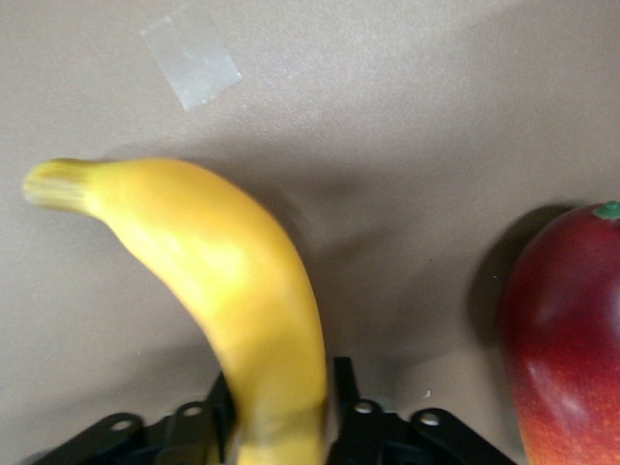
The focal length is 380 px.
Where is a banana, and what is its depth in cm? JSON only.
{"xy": [225, 257], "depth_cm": 11.3}
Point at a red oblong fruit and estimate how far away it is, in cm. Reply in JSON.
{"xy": [558, 310], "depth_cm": 11.5}
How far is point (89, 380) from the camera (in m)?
0.16
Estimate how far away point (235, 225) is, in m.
0.12
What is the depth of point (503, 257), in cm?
15.4
